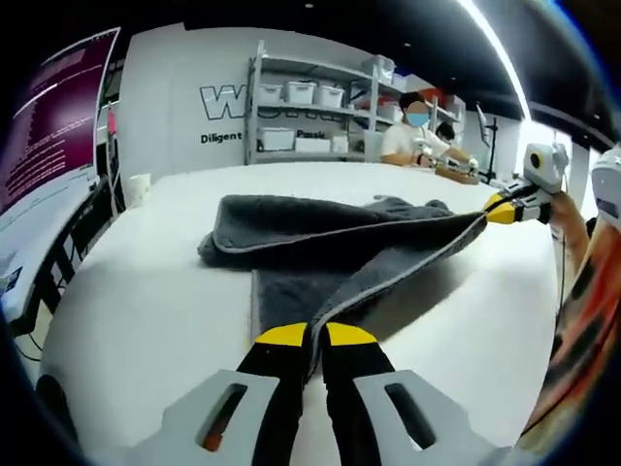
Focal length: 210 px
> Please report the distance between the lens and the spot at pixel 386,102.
279.8 cm
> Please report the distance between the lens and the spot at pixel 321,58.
214.9 cm
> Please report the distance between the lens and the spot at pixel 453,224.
21.9 cm
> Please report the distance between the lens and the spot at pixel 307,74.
219.0 cm
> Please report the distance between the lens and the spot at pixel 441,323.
16.4 cm
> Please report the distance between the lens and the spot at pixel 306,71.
205.4 cm
